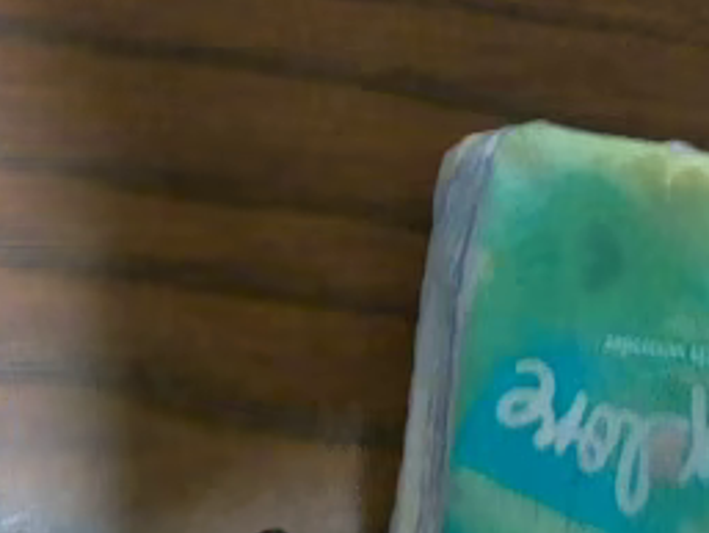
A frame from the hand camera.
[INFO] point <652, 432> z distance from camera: 96 mm.
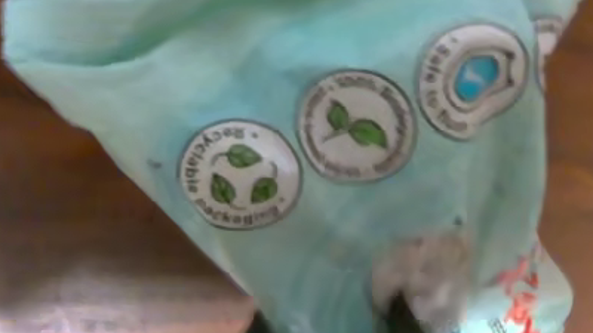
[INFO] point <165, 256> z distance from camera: 92 mm.
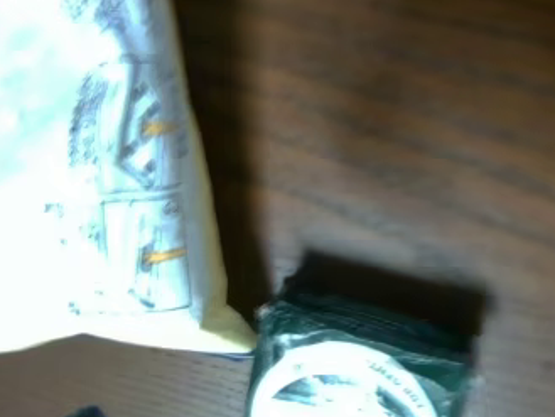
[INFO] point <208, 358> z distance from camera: 194 mm.
